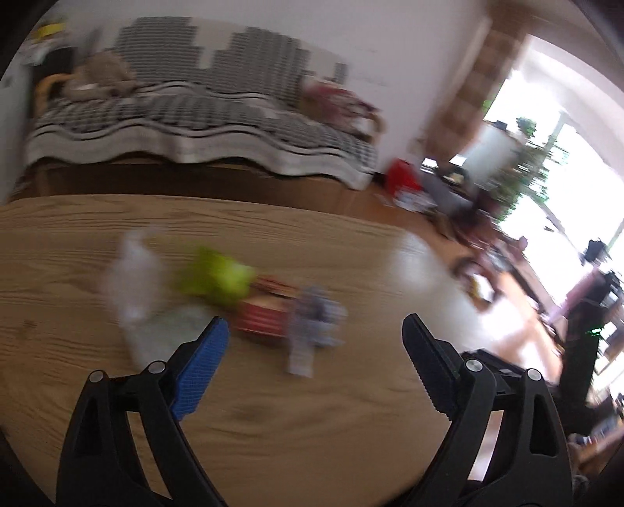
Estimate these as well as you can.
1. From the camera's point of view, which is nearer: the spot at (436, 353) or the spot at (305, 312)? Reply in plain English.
The spot at (436, 353) is in front.
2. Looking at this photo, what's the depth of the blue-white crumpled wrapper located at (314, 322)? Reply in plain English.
29.7 centimeters or so.
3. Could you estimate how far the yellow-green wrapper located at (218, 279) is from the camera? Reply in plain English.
26.8 centimeters from the camera.
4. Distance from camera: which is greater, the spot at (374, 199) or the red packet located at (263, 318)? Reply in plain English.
My answer is the spot at (374, 199).
